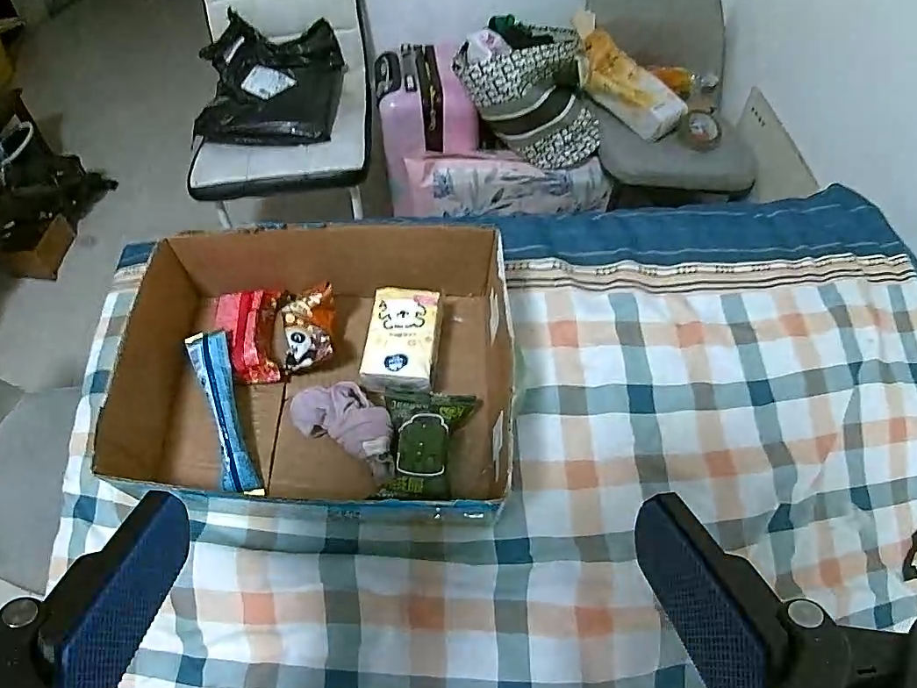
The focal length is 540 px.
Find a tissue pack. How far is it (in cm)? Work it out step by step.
Location: (402, 339)
Edges: (394, 388), (407, 289)
Apparent size = sqrt((407 - 394)**2 + (388 - 289)**2) = 100 px
Actual size ~ 9.9 cm
Distance = focal length * actual size / apparent size = 540 * 9.9 / 100 = 53.5 cm
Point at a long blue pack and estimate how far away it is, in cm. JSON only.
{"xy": [226, 413], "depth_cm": 48.8}
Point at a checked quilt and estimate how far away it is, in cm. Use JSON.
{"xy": [722, 378], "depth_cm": 51.4}
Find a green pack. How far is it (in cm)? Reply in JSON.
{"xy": [428, 444], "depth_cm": 45.1}
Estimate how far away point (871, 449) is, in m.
0.46
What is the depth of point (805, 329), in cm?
51.6
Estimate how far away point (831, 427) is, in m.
0.46
